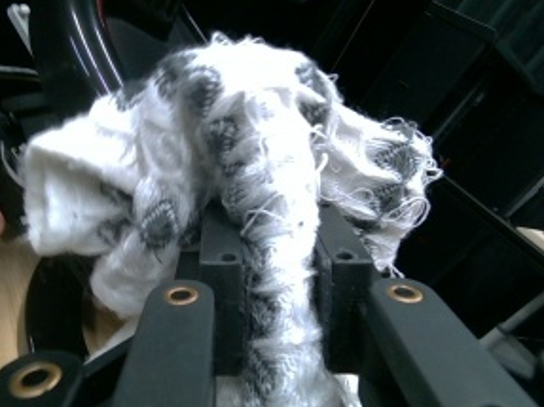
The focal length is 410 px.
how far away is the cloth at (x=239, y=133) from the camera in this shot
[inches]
3 inches
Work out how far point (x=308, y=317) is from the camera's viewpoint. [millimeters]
81 millimeters
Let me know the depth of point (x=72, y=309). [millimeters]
286 millimeters
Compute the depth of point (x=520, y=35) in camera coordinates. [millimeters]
1903 millimeters
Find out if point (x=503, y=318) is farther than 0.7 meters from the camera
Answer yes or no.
yes
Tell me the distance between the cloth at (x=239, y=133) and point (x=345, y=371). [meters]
0.05 meters
